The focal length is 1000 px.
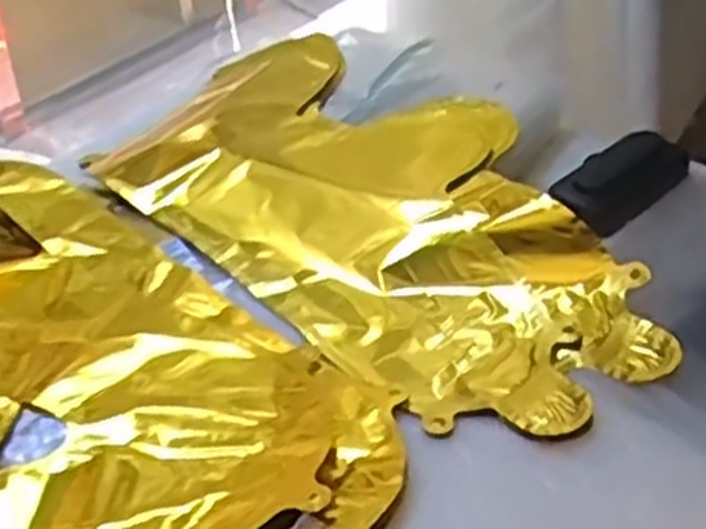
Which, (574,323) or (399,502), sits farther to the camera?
(574,323)

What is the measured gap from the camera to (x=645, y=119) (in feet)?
3.128

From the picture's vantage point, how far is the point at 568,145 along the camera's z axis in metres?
0.699

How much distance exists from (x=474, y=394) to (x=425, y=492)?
0.236ft

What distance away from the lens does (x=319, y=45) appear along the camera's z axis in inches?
29.99

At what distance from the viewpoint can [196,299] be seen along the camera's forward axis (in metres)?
0.567

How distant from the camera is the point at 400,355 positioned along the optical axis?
1.724 feet

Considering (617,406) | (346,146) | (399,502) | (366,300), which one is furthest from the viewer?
(346,146)

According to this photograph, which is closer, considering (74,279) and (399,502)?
(399,502)

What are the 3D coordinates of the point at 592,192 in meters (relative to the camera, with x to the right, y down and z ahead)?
(0.154, -0.046, 0.635)

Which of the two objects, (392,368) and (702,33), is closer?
(392,368)

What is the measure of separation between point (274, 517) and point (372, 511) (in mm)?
42

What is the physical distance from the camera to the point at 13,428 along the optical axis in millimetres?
489

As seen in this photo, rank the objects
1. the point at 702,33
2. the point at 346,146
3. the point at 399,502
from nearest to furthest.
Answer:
the point at 399,502, the point at 346,146, the point at 702,33

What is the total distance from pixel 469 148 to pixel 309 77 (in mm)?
149

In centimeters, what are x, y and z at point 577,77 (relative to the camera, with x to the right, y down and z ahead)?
(21.7, -18.1, 95.7)

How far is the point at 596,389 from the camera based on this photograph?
493 mm

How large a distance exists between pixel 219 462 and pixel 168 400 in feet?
0.168

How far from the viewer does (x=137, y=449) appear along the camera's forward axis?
1.569 feet

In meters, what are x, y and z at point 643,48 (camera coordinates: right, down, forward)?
(0.275, -0.204, 0.933)

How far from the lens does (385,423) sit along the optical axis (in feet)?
1.584

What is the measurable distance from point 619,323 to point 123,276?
0.283 metres

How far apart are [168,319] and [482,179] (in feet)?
0.654
